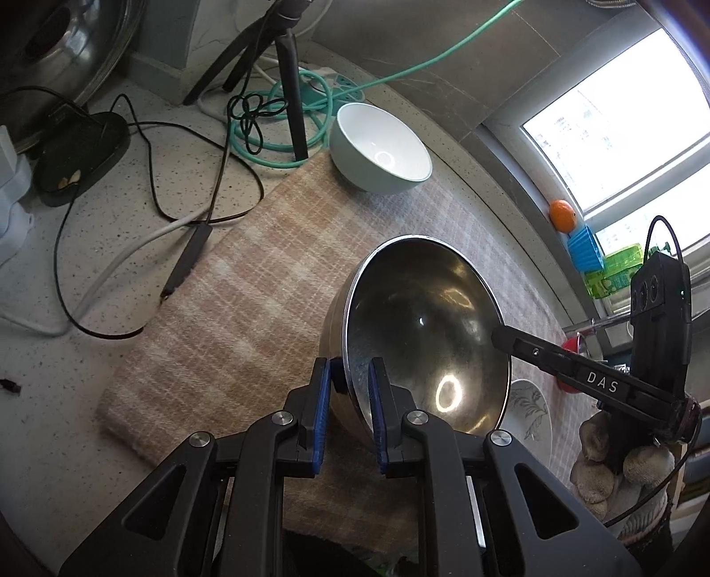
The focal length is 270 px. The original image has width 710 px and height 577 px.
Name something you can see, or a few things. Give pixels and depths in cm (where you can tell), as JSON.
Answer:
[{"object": "white bowl", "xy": [382, 153], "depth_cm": 26.8}, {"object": "tripod leg", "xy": [295, 102], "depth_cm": 21.9}, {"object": "checked cloth", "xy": [249, 293], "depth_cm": 19.1}, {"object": "bare counter", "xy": [89, 249]}]

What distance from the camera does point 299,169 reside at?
0.24m

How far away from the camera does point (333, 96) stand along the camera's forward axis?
316mm

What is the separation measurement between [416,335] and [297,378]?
9.0 centimetres

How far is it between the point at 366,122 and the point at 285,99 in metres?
0.09

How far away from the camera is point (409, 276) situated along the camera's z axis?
187 millimetres

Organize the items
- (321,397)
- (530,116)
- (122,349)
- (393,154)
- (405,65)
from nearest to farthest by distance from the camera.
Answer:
(321,397) → (122,349) → (393,154) → (405,65) → (530,116)

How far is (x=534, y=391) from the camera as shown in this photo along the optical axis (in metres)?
0.24

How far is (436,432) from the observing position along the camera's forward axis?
6.9 cm

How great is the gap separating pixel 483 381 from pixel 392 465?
144 millimetres

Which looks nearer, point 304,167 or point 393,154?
point 304,167

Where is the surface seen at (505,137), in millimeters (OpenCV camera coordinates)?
(342, -346, 453)

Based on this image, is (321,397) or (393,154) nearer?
(321,397)

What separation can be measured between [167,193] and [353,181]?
0.18 m

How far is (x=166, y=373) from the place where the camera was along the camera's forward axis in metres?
0.14

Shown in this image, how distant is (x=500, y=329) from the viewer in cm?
18.2

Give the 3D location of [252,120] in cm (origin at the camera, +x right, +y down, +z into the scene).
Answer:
(-9.5, -17.1, 21.5)

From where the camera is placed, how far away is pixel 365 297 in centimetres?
17.2
